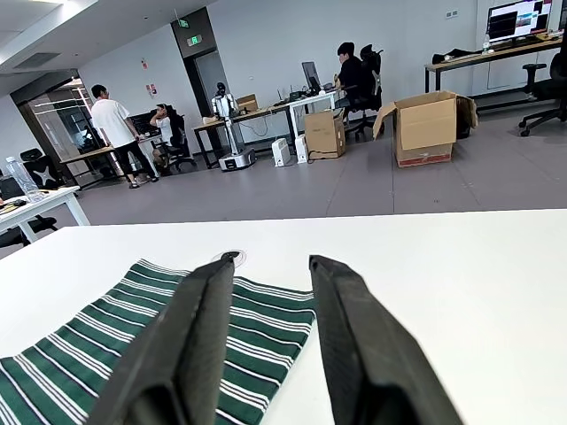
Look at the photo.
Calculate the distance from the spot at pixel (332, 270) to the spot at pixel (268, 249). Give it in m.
0.334
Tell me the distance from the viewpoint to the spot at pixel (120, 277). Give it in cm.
44.0
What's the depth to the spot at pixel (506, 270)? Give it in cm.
27.1
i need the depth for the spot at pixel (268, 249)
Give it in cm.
41.2
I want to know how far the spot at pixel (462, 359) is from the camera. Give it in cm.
21.0
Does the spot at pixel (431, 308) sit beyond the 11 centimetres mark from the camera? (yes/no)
Yes
